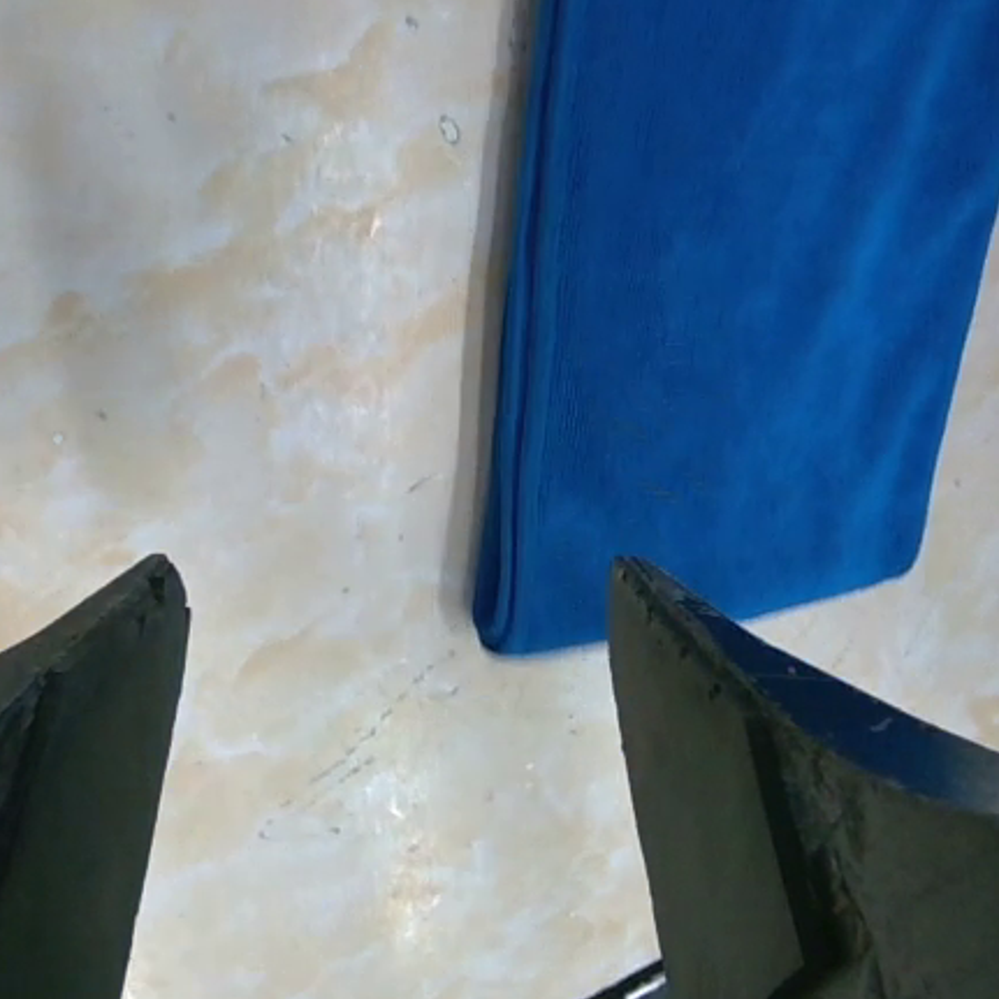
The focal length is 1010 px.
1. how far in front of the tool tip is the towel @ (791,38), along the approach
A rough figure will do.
15 cm.
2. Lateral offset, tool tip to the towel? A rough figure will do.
9 cm right.
